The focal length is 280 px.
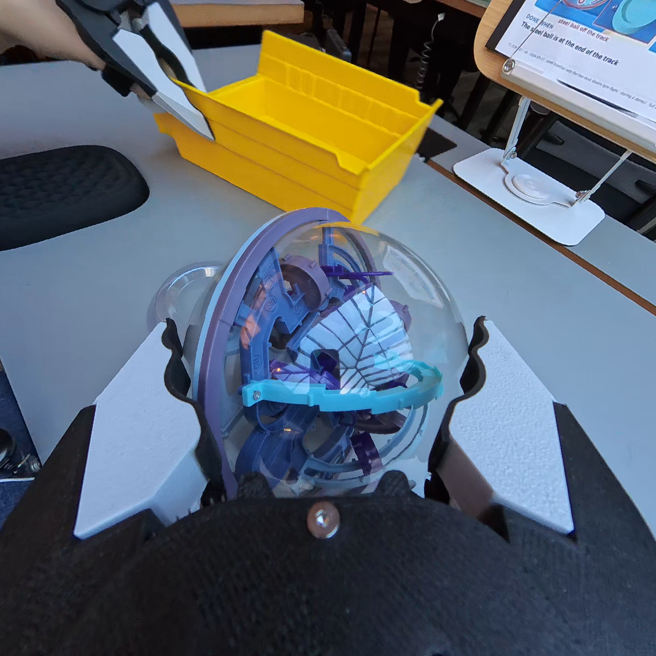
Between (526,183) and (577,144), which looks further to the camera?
(577,144)

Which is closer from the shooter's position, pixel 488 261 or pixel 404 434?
pixel 404 434

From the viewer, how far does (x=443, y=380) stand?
0.390 feet

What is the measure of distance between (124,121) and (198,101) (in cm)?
22.0

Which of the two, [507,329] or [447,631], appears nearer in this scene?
[447,631]

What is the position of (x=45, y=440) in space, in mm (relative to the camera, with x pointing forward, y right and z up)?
(193, -198, -79)

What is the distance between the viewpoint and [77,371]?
220 mm

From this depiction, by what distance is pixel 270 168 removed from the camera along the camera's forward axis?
1.027 feet

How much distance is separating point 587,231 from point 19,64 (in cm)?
97.2

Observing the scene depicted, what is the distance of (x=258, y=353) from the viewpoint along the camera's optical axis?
11.1 cm

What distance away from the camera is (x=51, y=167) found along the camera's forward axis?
307 mm

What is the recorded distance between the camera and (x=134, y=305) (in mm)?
256

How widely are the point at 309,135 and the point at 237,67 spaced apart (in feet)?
0.939

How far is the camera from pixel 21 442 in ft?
0.620

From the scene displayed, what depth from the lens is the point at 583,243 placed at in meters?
0.407

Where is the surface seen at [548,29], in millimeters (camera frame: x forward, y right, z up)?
(312, 251, 338)

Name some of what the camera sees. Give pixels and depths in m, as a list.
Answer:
- maze ball (330,358): 0.120 m
- yellow bin (284,149): 0.286 m

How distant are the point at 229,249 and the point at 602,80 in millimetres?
443
